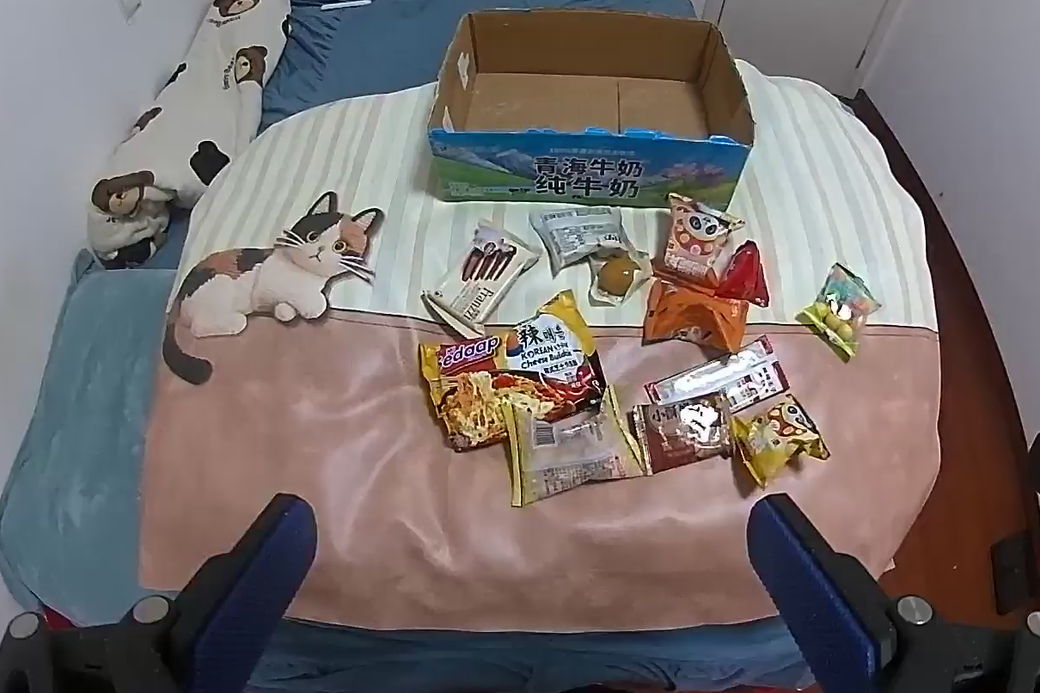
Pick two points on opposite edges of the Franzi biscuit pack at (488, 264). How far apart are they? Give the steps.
True size ≈ 12.0 cm
Endpoints: (446, 321), (512, 234)
Apparent size = sqrt((512 - 446)^2 + (321 - 234)^2) = 109 px
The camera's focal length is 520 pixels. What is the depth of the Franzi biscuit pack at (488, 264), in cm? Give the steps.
Distance = focal length * true size / apparent size = 520 * 12.0 / 109 = 57.2 cm
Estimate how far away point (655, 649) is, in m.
0.626
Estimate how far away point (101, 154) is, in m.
0.881
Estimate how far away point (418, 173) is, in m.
0.618
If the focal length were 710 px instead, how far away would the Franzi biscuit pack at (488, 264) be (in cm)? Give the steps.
Distance = focal length * true size / apparent size = 710 * 12.0 / 109 = 78.2 cm
